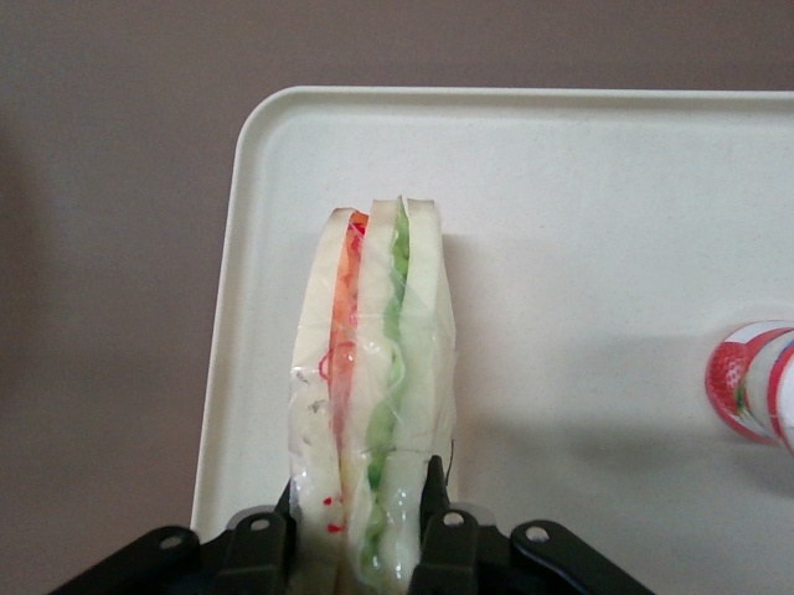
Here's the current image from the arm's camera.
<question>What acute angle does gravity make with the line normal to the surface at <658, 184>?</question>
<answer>0°</answer>
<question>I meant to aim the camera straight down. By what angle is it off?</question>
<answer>14°</answer>
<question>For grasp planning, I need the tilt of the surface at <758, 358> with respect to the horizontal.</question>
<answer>86°</answer>
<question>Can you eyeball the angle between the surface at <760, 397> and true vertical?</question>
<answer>8°</answer>
